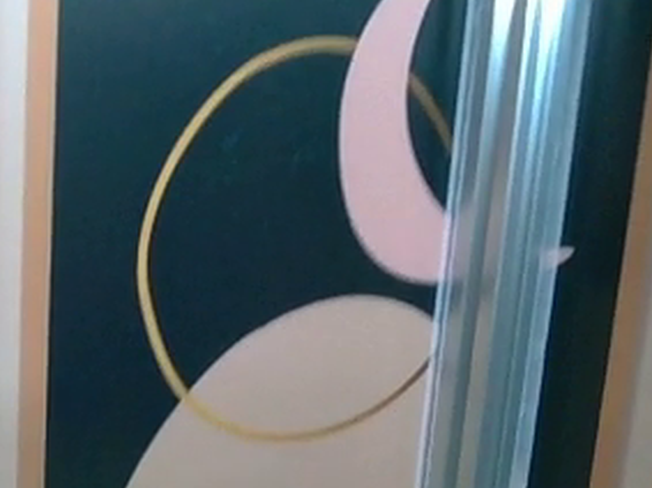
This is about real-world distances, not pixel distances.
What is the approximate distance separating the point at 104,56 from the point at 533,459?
0.294 meters

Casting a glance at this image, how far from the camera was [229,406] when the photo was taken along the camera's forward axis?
1.339ft

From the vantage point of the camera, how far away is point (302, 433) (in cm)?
43.7

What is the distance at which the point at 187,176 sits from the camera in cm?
37.9

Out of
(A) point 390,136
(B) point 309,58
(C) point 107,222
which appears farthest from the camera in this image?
(A) point 390,136

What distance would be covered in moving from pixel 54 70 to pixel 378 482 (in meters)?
0.266

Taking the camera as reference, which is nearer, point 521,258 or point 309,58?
point 309,58

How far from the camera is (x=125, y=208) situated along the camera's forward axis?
36.3 centimetres

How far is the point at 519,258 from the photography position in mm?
465

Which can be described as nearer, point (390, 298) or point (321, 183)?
point (321, 183)

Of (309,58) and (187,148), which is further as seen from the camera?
(309,58)

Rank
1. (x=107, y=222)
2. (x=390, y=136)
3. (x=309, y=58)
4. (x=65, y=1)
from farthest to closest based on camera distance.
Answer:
(x=390, y=136), (x=309, y=58), (x=107, y=222), (x=65, y=1)

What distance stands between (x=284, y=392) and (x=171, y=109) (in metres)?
0.143

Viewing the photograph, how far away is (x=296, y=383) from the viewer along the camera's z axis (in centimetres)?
43.0

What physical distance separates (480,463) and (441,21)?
218mm

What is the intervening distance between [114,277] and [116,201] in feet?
0.101

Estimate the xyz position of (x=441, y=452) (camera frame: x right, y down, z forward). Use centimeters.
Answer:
(5.9, 10.9, 48.1)

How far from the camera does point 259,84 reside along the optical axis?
395 millimetres

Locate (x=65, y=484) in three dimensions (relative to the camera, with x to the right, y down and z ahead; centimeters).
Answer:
(-10.8, 10.0, 36.2)

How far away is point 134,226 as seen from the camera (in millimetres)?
367

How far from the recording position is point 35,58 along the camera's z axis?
332mm

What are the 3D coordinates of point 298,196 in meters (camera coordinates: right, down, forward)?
(-0.013, -0.021, 0.416)

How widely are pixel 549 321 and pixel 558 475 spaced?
0.077m
